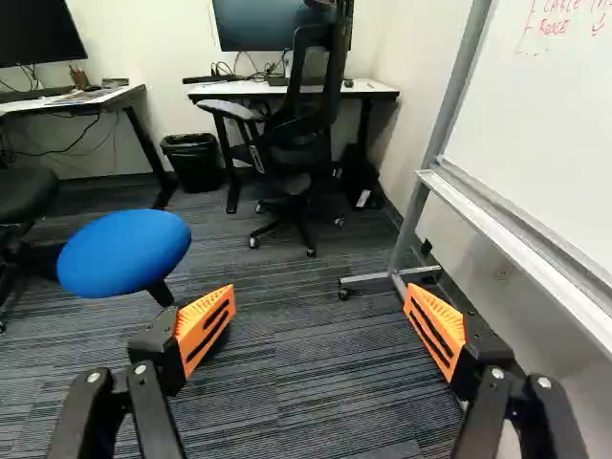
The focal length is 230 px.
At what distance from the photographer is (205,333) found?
0.476 feet

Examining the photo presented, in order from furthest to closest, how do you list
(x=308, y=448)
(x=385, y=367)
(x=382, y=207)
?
(x=382, y=207)
(x=385, y=367)
(x=308, y=448)

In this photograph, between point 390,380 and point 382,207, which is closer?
point 390,380

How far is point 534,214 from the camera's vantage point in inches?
18.63

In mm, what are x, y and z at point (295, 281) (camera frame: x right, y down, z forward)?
(-107, 227, 1250)

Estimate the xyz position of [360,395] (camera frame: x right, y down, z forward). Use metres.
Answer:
(0.172, 0.585, 0.851)

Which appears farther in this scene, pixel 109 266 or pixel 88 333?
pixel 88 333

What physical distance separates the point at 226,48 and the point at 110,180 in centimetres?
155.1

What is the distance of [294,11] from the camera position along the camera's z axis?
126.6 centimetres

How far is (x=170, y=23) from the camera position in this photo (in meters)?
1.38

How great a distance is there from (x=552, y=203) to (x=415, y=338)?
2.537ft

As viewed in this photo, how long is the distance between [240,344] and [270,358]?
0.482 ft

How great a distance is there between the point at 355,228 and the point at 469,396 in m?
1.53

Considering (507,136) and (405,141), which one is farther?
(405,141)

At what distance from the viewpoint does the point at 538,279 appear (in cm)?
42.3

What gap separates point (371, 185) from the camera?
1697mm

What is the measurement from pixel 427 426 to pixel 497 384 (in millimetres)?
955

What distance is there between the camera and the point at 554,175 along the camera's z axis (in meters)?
0.43

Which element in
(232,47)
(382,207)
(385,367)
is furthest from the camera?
(382,207)

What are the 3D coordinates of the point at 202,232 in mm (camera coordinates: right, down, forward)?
(-761, -51, 1540)

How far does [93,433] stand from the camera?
82 mm

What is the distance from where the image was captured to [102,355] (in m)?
0.94

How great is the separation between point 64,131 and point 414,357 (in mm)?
2753
